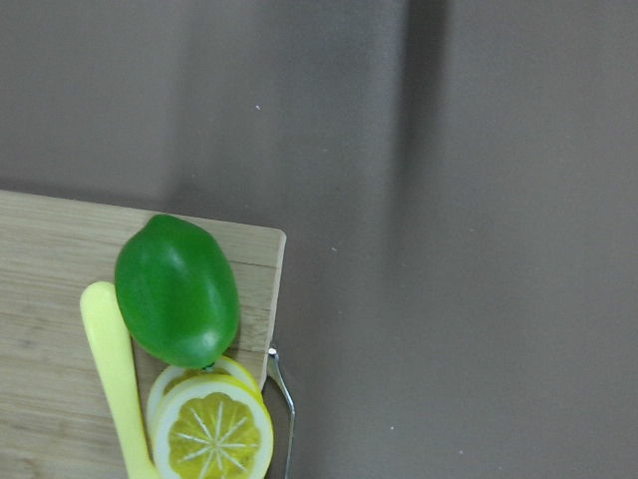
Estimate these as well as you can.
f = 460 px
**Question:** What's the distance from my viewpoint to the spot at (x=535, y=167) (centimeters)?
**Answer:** Estimated at 26 cm.

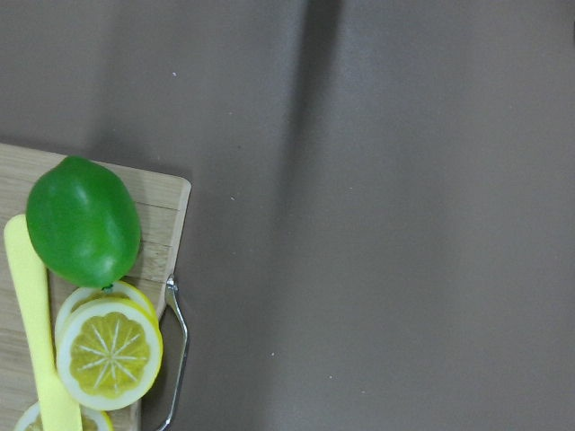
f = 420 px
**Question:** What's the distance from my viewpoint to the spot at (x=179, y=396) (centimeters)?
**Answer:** Estimated at 26 cm.

